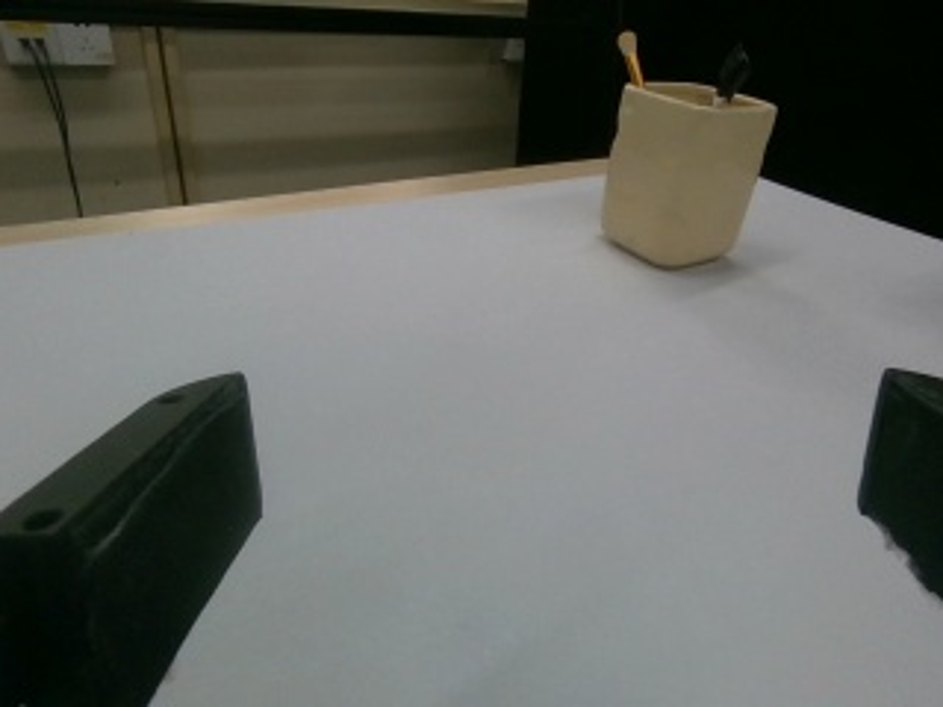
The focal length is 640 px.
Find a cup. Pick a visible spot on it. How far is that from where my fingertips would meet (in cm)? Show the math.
Where the fingertips would meet: at (554, 390), depth ≈ 11.2 cm
Cup: at (685, 172), depth ≈ 40.6 cm
Forward = object depth - fingertip depth = 40.6 - 11.2 = 29.4 cm
Right of the fingertips ≈ 11.2 cm
Down from the fingertips ≈ -12.2 cm
Distance = √(forward² + right² + down²) = √(29.4² + 11.2² + (-12.2)²) = 33.7 cm
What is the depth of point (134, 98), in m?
1.288
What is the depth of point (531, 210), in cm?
52.4
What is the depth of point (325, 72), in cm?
148.7
